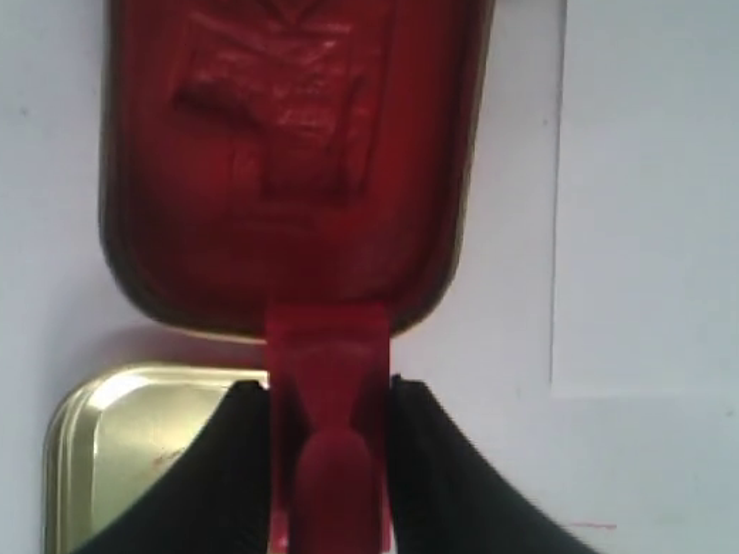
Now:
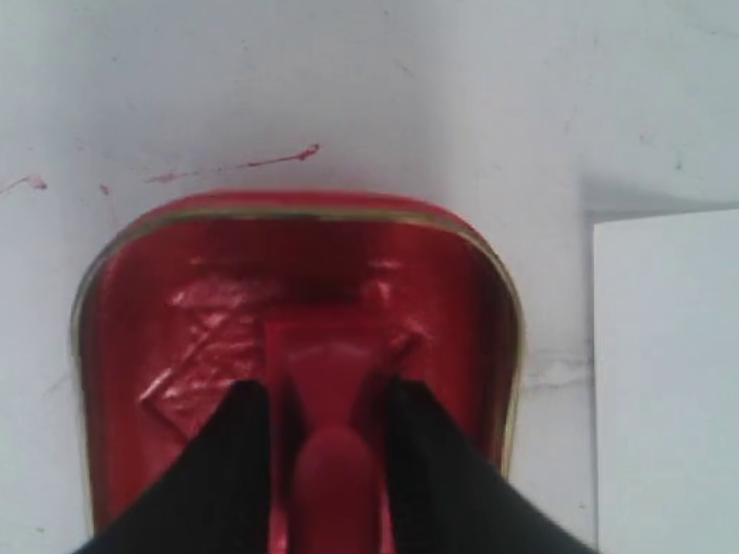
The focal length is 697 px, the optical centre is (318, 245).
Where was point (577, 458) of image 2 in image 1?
[542, 75]
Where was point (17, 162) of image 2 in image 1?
out of view
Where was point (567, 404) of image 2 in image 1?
[537, 19]
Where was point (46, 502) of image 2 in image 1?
[30, 87]
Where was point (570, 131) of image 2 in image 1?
out of view
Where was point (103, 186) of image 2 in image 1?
out of view
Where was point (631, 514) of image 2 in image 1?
[589, 134]
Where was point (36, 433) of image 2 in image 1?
[21, 16]
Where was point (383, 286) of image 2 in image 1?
out of view
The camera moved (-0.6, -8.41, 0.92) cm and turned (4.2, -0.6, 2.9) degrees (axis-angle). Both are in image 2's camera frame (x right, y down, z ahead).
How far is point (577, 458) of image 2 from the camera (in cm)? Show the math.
In image 1: (542, 75)
Lens distortion: small
Without the rotation = (542, 75) rotated by (-4.2, 0.6, -2.9) degrees = (539, 117)
Shift in y = 117 − 458 = -341 px
Pixels from centre = 117 − 245 = -128 px
Depth = (focal length × move down − pixels from centre × move ahead) / shift = (697 × (-8.41) − (-128) × 0.92) / (-341) = (-5861.77 − (-117.76)) / (-341) = -5744.01 / (-341) = 16.8 cm
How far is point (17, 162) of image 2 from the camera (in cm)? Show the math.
In image 1: out of view, so can't triangulate
Estimated depth ≈ 16.1 cm
